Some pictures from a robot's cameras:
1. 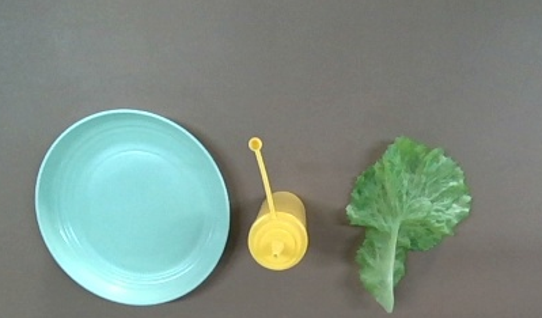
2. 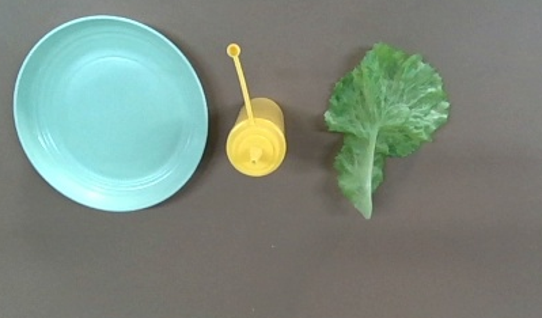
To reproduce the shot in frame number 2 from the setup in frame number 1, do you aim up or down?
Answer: down
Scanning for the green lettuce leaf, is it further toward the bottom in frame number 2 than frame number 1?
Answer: no
